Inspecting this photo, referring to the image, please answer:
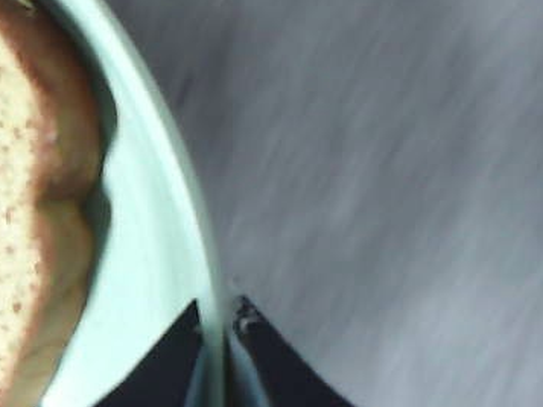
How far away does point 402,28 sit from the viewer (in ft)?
0.726

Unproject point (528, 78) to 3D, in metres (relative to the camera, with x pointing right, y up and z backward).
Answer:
(0.076, 0.038, -0.211)

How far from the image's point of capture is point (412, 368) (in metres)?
0.218

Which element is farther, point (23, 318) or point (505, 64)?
point (505, 64)

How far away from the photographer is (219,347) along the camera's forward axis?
116 mm

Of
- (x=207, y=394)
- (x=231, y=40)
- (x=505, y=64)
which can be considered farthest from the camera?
(x=231, y=40)

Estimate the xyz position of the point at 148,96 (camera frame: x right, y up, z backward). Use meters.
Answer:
(-0.020, 0.017, -0.107)

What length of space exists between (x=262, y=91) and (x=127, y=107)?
0.299ft

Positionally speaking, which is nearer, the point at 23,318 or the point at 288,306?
the point at 23,318

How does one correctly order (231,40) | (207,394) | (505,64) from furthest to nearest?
1. (231,40)
2. (505,64)
3. (207,394)

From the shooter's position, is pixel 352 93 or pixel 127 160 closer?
pixel 127 160

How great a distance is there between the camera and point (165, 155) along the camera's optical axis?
109 mm

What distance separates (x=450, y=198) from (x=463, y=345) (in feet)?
0.147

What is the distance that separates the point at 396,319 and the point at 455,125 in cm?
6.3

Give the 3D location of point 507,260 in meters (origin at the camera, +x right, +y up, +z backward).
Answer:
(0.070, -0.017, -0.211)

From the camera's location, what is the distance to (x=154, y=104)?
107 millimetres

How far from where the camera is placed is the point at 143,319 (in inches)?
6.14

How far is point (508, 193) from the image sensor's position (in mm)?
212

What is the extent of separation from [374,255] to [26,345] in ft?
0.366

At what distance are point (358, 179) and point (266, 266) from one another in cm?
4.2

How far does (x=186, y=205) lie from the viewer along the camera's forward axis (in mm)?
111

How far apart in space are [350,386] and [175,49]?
0.427ft

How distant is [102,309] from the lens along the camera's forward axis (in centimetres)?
16.3
